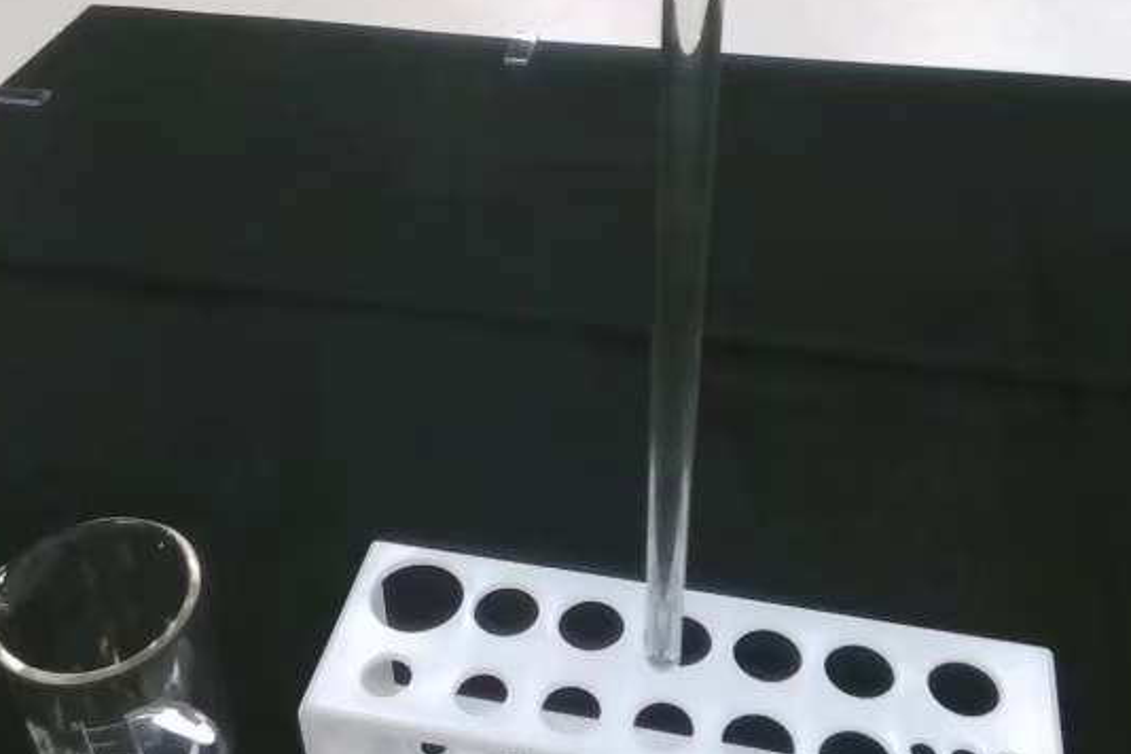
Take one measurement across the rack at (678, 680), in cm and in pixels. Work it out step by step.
True size ≈ 23.5 cm
Edges: (316, 670), (1053, 670)
Size in pixels = 1053 − 316 = 737 px
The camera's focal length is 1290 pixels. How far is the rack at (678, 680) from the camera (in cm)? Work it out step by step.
Depth = focal length × true size ÷ size in pixels = 1290 × 23.5 ÷ 737 = 41.1 cm
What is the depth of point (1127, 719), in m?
0.494
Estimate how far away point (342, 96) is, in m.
0.893
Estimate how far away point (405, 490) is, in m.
0.591
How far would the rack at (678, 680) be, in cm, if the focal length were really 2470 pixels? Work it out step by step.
Depth = focal length × true size ÷ size in pixels = 2470 × 23.5 ÷ 737 = 78.8 cm
